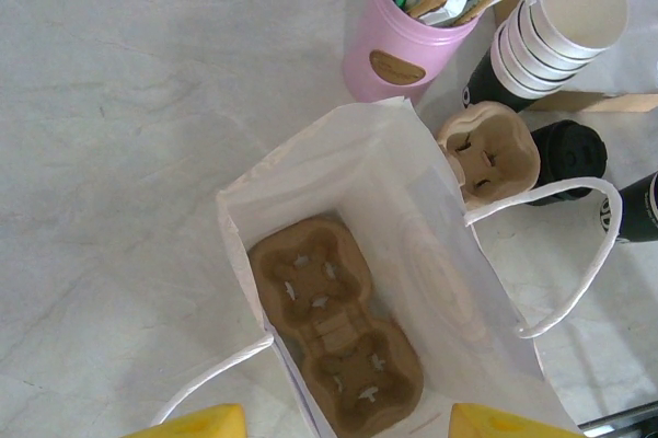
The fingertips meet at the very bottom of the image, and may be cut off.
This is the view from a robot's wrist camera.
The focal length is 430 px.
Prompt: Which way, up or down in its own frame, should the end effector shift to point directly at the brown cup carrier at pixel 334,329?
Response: down

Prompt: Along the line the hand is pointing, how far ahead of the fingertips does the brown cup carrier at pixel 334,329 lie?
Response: 278 millimetres

